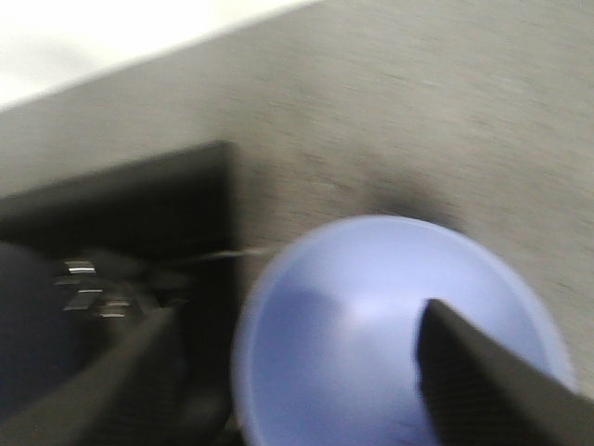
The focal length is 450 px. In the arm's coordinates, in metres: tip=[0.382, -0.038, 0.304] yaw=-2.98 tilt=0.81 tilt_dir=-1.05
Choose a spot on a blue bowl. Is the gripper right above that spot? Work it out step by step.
Blue bowl: pixel (327, 369)
Spot straight below the gripper: (407, 368)
Error right in the picture ≈ -0.046 m
Error up in the picture ≈ 0.001 m
Picture right, in the arm's axes = (cos(yaw), sin(yaw)) = (cos(-2.98), sin(-2.98)) = (-0.987, -0.161)
Picture up, in the arm's axes = (-sin(yaw), cos(yaw)) = (0.161, -0.987)
Move = error right · picture right + error up · picture up = -0.046 · (-0.987, -0.161) + 0.001 · (0.161, -0.987) = (0.046, 0.006) m
Target = tip + move = (0.382, -0.038) + (0.046, 0.006) = (0.428, -0.032) m
Length of the move = √(0.046² + 0.006²) = 0.046 m
Lined up (within 0.02 m)? 0.046 ≥ 0.02, so no
